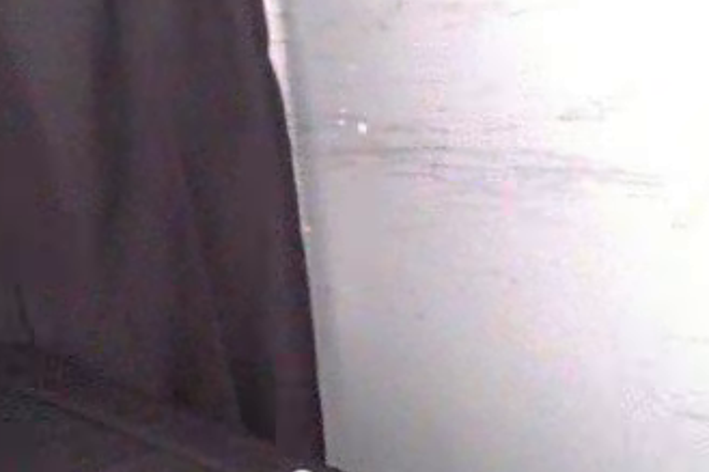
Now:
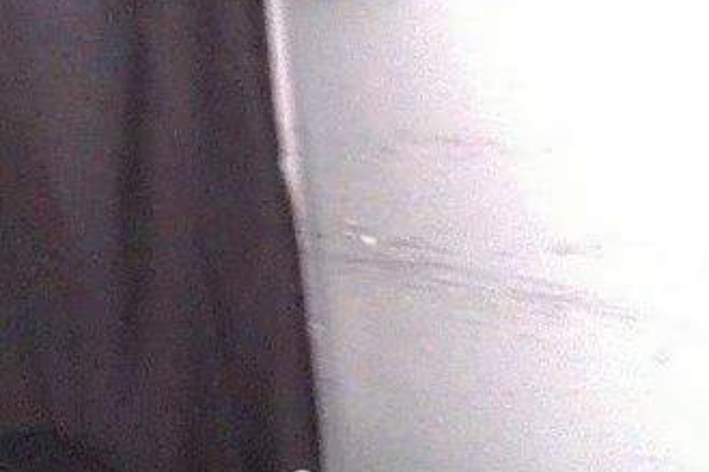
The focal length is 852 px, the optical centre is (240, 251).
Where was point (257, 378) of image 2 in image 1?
[246, 281]
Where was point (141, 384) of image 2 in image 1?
[123, 290]
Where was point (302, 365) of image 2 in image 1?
[293, 265]
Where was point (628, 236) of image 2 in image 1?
[640, 91]
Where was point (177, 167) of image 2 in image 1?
[156, 54]
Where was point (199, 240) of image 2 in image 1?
[181, 133]
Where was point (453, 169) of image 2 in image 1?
[450, 38]
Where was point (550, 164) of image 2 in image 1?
[555, 21]
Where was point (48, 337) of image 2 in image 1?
[23, 238]
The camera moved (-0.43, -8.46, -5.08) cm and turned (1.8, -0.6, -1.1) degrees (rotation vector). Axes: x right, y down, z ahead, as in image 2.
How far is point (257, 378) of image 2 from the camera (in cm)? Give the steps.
In image 1: (246, 281)
Lens distortion: small
Without the rotation = (246, 281) rotated by (-1.8, 0.6, 1.1) degrees = (254, 308)
Disparity in y = 308 - 378 = -70 px
Pixels from centre = 308 - 251 = 57 px
Depth = (focal length * move down - pixels from centre * move ahead) / disparity = (852 * (-8.46) - 57 * (-5.08)) / (-70) = (-7207.92 - (-289.56)) / (-70) = -6918.36 / (-70) = 98.8 cm
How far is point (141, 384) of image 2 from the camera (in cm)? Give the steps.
In image 1: (123, 290)
Lens distortion: small
Without the rotation = (123, 290) rotated by (-1.8, 0.6, 1.1) degrees = (131, 315)
Disparity in y = 315 - 384 = -69 px
Pixels from centre = 315 - 251 = 64 px
Depth = (focal length * move down - pixels from centre * move ahead) / disparity = (852 * (-8.46) - 64 * (-5.08)) / (-69) = (-7207.92 - (-325.12)) / (-69) = -6882.8 / (-69) = 99.8 cm
